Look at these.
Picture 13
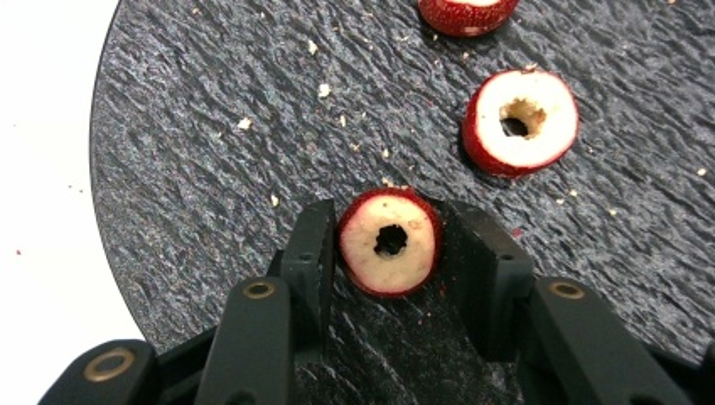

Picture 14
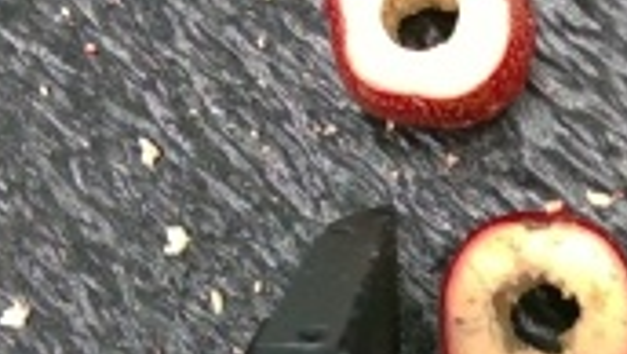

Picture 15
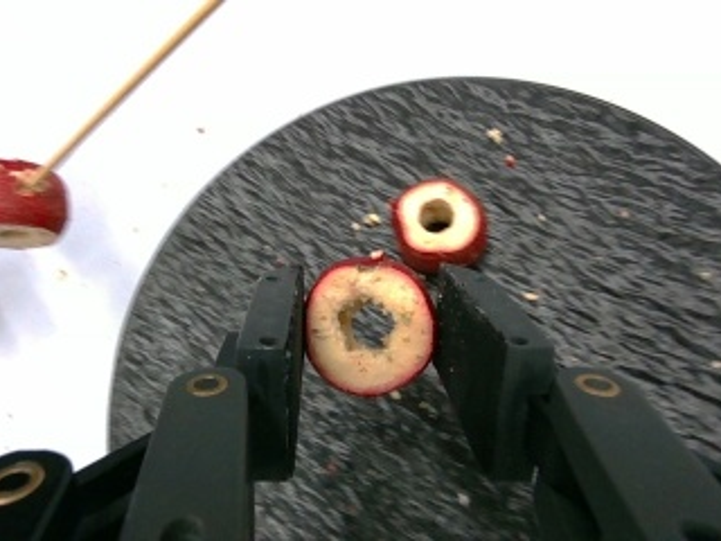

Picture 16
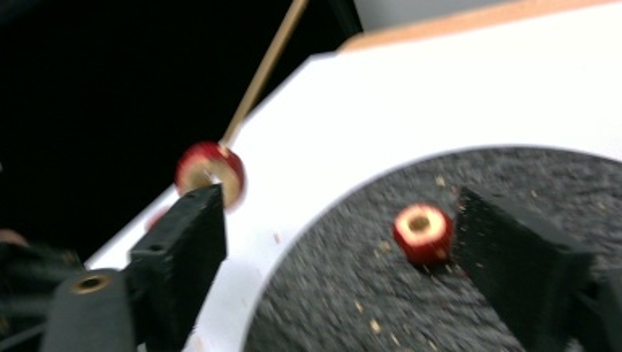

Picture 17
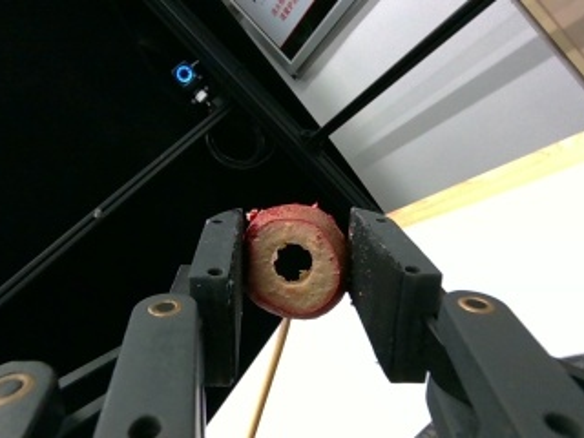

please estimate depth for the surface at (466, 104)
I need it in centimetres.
approximately 136.6 centimetres
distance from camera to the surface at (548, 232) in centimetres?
approximately 28.8 centimetres
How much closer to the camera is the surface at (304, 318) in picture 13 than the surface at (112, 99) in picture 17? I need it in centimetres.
125.3 centimetres
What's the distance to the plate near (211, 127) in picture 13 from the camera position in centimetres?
approximately 12.2 centimetres
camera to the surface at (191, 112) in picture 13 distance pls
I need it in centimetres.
approximately 12.2 centimetres
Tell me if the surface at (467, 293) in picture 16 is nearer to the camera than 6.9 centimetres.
no
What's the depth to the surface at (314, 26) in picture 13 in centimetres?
approximately 12.1 centimetres
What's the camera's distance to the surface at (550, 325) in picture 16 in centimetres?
approximately 6.8 centimetres
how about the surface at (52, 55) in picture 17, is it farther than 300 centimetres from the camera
no
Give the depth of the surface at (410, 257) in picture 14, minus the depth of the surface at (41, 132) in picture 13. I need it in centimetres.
-2.2 centimetres
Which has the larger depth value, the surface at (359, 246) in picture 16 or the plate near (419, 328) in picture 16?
the surface at (359, 246) in picture 16
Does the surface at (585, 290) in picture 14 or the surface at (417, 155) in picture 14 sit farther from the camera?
the surface at (417, 155) in picture 14
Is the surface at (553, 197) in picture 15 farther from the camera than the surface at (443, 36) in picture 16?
no
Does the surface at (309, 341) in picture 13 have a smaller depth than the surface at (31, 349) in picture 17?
yes
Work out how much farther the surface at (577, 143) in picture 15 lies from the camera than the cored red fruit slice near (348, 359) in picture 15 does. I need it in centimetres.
approximately 7.9 centimetres
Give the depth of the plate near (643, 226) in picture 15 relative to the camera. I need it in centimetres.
approximately 15.2 centimetres
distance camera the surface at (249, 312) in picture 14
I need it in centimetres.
approximately 13.0 centimetres
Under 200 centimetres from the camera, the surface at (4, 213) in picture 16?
yes
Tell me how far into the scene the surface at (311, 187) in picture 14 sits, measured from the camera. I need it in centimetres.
approximately 13.0 centimetres
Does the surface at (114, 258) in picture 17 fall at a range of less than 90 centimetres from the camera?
no
